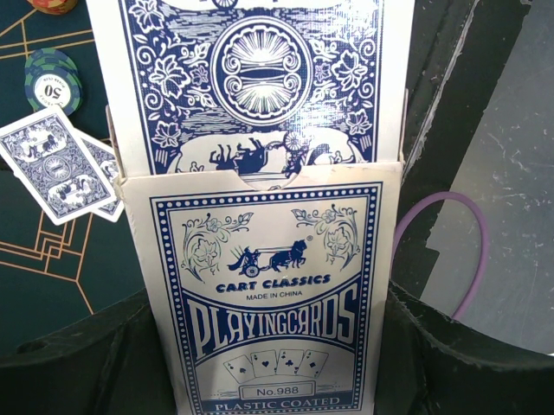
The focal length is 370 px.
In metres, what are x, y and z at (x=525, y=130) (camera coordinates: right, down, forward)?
(0.235, -0.073, 0.337)

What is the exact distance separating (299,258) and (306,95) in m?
0.039

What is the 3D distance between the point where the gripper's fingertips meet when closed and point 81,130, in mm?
250

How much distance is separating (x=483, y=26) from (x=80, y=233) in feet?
1.314

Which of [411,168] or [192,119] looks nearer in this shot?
[192,119]

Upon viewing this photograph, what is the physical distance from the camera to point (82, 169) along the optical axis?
319 millimetres

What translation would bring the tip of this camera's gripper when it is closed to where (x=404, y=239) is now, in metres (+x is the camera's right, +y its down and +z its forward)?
(0.125, 0.005, 0.209)

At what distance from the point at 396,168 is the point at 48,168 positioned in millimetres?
317

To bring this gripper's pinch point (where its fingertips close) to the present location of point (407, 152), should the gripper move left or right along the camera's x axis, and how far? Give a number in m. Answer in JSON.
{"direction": "right", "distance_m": 0.119}

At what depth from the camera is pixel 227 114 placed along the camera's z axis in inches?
3.15

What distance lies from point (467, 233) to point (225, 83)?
35.0cm

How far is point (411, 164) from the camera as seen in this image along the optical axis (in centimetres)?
33.8

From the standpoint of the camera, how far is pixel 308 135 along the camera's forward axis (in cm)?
8.3

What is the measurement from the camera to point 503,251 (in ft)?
1.203

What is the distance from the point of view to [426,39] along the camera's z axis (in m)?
0.314

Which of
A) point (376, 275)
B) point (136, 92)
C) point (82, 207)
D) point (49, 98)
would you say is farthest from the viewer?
point (82, 207)

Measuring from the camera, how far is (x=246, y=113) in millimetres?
80

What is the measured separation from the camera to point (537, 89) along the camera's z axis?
0.328 metres

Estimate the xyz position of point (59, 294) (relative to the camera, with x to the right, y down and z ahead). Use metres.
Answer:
(-0.203, 0.081, 0.356)

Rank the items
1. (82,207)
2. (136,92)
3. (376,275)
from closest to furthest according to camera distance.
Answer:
(136,92) < (376,275) < (82,207)

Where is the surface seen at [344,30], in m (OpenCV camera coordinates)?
(0.014, -0.037, 0.076)

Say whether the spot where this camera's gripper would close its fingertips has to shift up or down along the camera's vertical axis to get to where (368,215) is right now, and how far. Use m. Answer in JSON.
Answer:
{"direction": "up", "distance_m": 0.024}

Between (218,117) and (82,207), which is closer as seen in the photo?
(218,117)

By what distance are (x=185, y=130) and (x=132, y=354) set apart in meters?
0.046

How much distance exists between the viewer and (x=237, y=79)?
7.8 centimetres

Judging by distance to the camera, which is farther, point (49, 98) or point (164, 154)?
point (49, 98)

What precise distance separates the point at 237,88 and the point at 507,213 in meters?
0.368
